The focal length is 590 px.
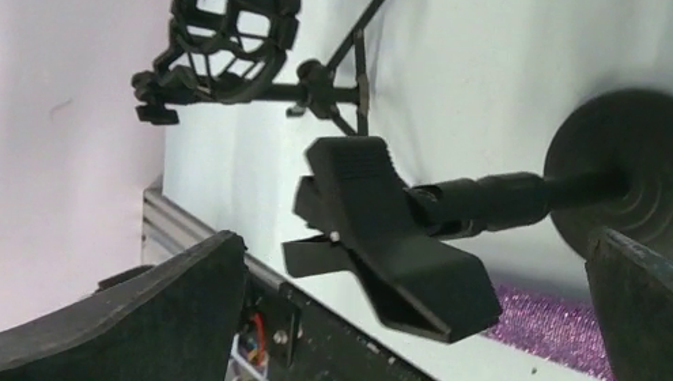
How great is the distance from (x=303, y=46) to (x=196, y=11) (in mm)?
238

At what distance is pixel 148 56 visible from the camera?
2.819ft

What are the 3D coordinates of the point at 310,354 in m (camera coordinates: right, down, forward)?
(-0.023, 0.163, 0.599)

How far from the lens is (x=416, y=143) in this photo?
0.464 m

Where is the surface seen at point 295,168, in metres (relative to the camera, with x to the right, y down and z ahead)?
(-0.039, -0.023, 0.602)

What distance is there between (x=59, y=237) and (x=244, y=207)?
0.325 m

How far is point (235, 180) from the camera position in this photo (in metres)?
0.702

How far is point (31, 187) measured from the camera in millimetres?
820

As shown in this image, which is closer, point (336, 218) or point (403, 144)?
point (336, 218)

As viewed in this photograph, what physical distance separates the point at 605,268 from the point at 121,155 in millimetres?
835

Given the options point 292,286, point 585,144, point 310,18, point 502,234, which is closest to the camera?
point 585,144

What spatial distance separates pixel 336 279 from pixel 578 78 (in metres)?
0.303

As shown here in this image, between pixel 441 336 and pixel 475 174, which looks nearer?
pixel 441 336

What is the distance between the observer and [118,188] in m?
0.891

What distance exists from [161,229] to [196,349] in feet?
2.588

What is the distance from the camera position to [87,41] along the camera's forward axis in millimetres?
807

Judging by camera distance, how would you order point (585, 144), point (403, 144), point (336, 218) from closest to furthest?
1. point (336, 218)
2. point (585, 144)
3. point (403, 144)

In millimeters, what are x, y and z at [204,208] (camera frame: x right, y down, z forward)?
(-163, 22, 771)

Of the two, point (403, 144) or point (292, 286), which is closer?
point (403, 144)

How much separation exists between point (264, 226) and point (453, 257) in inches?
19.76

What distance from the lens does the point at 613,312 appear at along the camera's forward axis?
124mm

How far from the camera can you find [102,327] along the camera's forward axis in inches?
3.53

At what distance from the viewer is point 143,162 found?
0.902 metres
